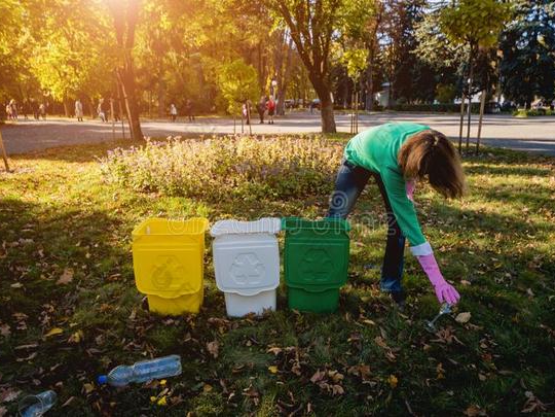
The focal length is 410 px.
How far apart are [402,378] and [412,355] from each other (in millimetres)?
259

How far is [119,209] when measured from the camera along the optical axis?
20.9ft

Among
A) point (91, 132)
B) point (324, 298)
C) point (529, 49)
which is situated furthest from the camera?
point (529, 49)

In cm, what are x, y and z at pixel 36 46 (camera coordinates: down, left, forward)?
(-551, 822, 1395)

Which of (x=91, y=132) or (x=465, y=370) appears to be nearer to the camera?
(x=465, y=370)

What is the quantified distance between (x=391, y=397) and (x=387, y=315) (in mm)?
924

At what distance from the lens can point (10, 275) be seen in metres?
4.22

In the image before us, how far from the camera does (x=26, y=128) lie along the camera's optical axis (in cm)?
2408

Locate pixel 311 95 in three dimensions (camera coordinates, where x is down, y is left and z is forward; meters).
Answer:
(-21.63, -6.60, 77.48)

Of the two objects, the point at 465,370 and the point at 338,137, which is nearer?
the point at 465,370

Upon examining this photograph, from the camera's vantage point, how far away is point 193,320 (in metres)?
3.33

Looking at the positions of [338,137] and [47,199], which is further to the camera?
[338,137]

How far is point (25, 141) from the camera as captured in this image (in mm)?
16412

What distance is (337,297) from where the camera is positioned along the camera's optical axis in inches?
134

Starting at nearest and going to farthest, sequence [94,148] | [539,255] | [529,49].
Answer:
1. [539,255]
2. [94,148]
3. [529,49]

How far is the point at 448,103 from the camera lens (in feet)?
127

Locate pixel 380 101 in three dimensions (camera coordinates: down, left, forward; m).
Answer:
(-13.36, -12.92, 50.52)

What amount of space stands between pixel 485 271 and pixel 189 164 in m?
5.10

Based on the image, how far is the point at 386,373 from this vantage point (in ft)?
9.01

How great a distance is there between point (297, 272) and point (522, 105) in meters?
43.5

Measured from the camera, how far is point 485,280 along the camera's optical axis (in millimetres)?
3916

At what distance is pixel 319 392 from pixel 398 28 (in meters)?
47.2

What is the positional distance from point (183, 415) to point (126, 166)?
622cm
